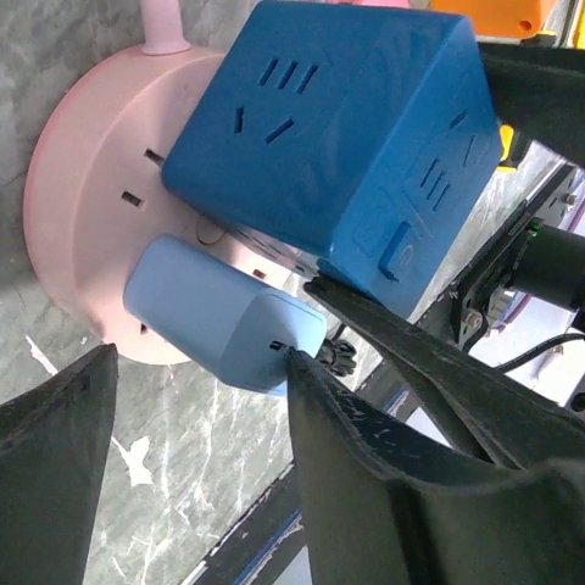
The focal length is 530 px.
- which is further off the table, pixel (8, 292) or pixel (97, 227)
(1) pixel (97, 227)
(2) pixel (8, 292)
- 1
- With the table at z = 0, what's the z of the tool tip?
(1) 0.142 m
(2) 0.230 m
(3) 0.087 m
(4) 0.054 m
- 4
